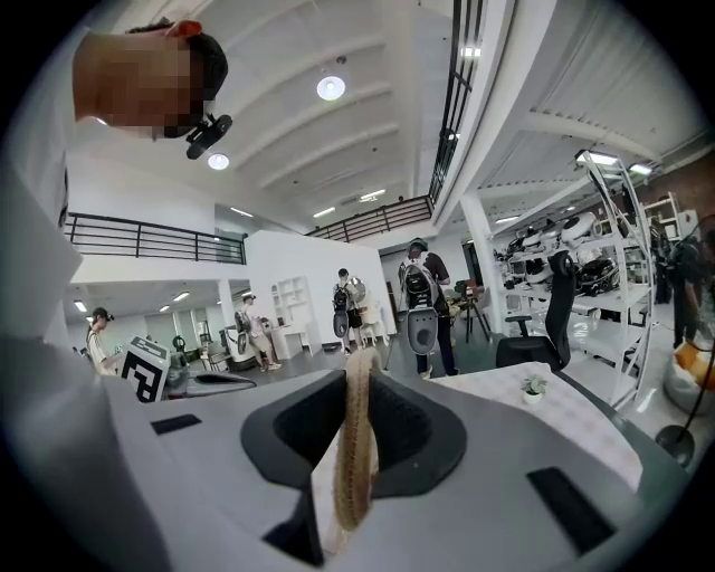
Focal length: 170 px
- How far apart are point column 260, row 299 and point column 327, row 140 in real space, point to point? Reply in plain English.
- Around 5.17 m.
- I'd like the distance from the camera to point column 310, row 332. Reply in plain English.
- Maybe 3.63 m.
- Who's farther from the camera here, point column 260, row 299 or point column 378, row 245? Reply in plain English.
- Point column 378, row 245 is deeper.
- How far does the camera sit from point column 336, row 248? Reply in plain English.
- Depth: 3.75 m.
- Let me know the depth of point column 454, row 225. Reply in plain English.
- 4.34 m, roughly.
